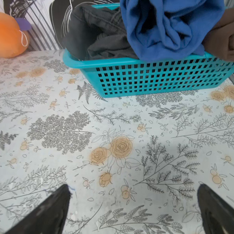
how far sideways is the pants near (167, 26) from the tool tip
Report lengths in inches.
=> Just about 1.5 in right.
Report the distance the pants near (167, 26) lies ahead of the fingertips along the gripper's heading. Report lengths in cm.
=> 12.6 cm ahead.
